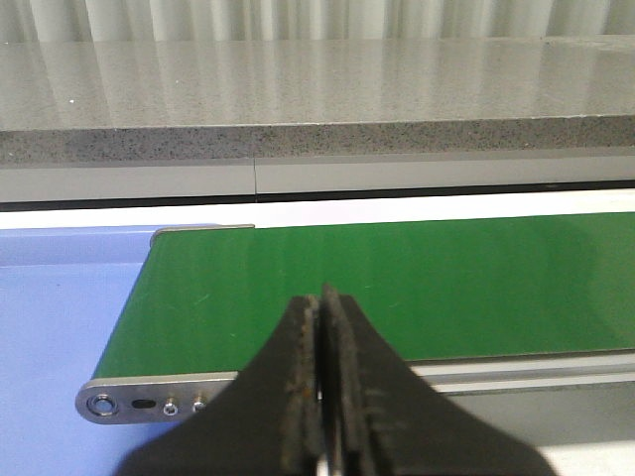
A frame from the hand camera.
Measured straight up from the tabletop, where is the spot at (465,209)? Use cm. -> about 0.0 centimeters
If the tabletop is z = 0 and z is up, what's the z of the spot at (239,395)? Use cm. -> about 19.8 centimeters
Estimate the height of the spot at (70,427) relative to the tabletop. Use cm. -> about 0.0 centimeters
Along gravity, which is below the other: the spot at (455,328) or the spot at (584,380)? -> the spot at (584,380)
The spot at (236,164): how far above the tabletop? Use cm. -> about 4.2 centimeters
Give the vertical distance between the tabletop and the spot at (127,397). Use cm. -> about 5.6 centimeters
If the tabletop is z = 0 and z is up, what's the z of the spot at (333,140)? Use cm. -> about 7.1 centimeters
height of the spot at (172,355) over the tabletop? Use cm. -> about 6.4 centimeters
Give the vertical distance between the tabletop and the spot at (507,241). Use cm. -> about 6.4 centimeters
